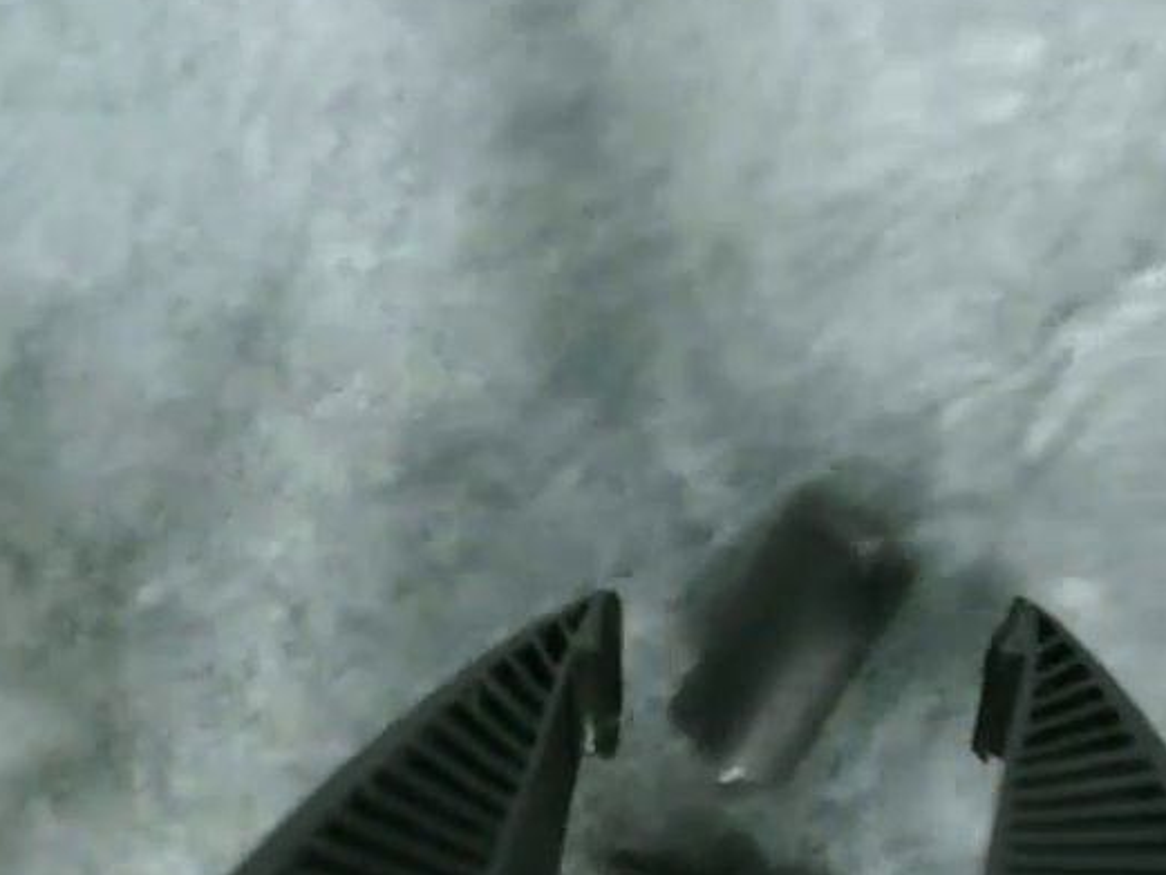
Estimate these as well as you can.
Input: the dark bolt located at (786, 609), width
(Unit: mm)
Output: About 19 mm.
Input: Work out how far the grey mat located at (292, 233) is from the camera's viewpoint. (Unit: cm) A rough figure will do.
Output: About 18 cm.
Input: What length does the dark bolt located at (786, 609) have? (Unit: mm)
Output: About 35 mm.
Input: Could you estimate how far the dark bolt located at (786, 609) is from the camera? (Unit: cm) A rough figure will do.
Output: About 12 cm.
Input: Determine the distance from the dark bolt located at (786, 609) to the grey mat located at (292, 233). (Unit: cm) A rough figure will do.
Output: About 11 cm.
